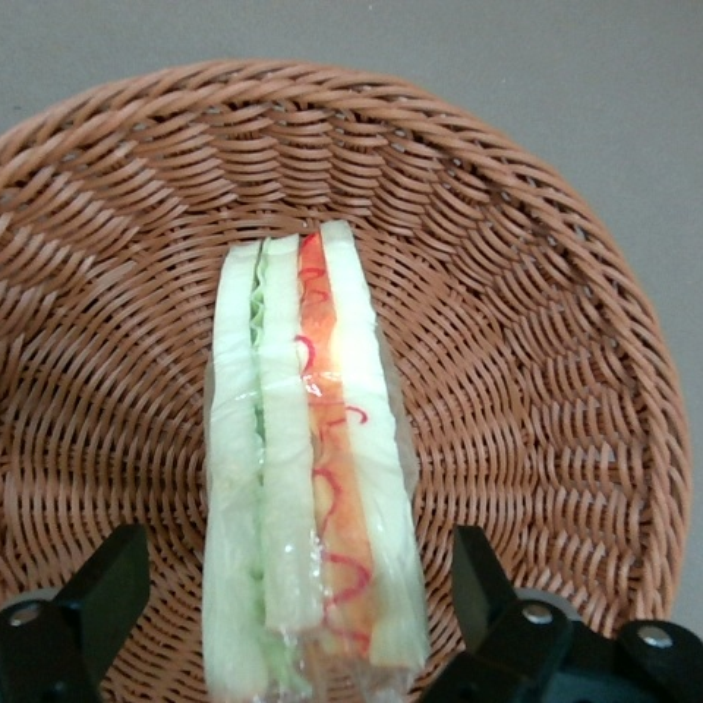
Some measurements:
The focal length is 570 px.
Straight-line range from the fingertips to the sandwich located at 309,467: 1.6 inches.
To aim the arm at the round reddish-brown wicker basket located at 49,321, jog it 4.0 inches to the left and 2.2 inches up.
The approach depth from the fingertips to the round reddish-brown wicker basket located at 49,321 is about 2.6 inches.
